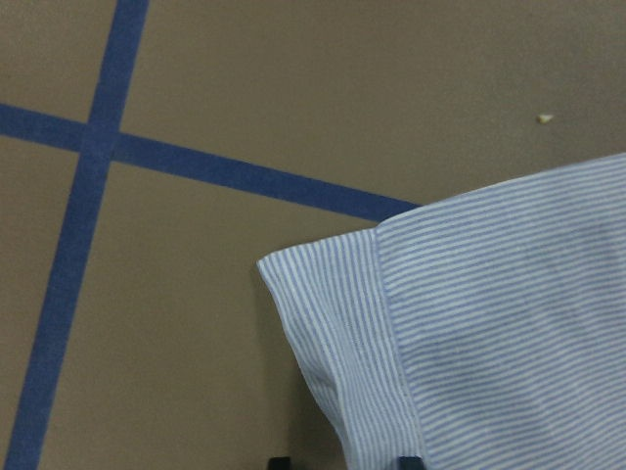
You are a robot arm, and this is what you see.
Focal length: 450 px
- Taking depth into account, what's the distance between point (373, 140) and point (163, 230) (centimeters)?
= 8.1
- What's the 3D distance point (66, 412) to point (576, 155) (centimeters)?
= 20.8
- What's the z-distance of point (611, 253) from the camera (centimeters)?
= 18.0
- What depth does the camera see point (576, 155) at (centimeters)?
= 18.1
